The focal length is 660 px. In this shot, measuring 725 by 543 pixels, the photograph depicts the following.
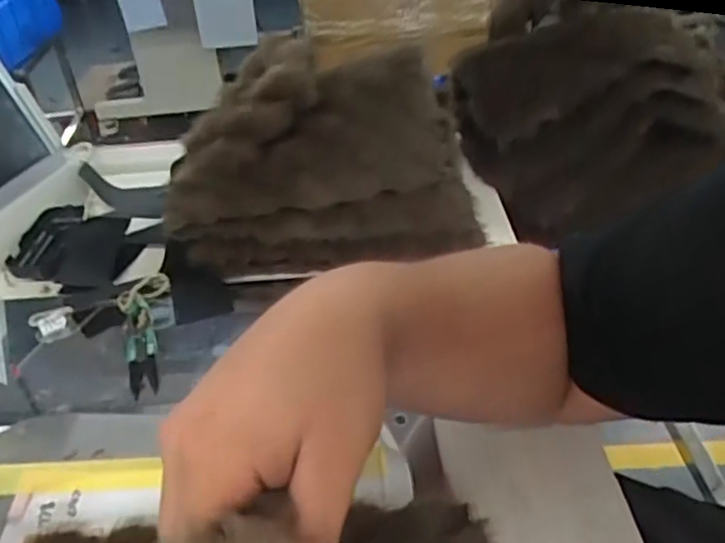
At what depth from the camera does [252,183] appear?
1.947ft

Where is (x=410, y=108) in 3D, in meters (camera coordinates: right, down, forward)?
(0.042, -0.145, 0.597)

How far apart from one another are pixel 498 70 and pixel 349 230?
251mm

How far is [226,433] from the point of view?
0.229 meters

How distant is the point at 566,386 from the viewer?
427 mm

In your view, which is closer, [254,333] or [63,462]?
[254,333]

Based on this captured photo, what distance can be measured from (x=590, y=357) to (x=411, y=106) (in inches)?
11.51

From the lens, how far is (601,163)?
2.173 feet

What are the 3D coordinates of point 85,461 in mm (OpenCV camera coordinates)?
(-190, 131, 446)

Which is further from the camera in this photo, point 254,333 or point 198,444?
point 254,333

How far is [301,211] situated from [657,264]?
0.983 feet

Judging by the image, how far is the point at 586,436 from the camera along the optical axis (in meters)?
0.467

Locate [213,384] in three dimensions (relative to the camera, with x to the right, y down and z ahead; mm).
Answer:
(-56, 43, 247)

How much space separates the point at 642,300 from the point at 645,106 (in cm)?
32.2

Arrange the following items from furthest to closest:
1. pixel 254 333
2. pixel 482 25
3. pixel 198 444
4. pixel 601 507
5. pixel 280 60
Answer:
pixel 482 25, pixel 280 60, pixel 601 507, pixel 254 333, pixel 198 444

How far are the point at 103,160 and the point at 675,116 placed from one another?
25.10 inches

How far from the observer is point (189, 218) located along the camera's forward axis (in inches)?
23.82

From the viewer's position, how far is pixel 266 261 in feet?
1.979

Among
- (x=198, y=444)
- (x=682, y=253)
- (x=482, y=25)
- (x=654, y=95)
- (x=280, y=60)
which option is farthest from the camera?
(x=482, y=25)

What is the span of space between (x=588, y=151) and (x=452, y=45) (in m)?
1.061

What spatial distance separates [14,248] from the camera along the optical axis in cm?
64.5

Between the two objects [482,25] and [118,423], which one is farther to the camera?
[482,25]

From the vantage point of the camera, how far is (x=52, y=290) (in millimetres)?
627
